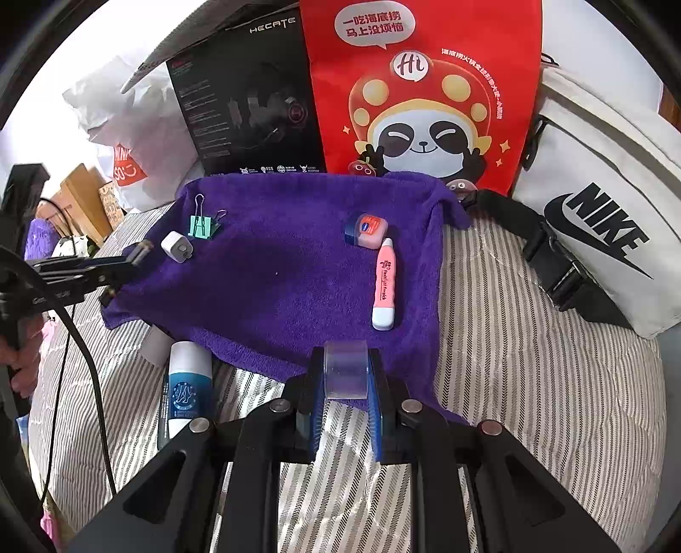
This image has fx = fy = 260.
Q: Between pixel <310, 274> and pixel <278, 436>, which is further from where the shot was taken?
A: pixel <310, 274>
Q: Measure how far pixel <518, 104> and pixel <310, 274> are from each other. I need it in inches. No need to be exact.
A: 11
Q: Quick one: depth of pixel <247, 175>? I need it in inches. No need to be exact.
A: 12
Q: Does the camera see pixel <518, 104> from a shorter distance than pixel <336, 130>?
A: yes
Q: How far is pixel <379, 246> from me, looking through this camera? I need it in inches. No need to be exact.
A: 9
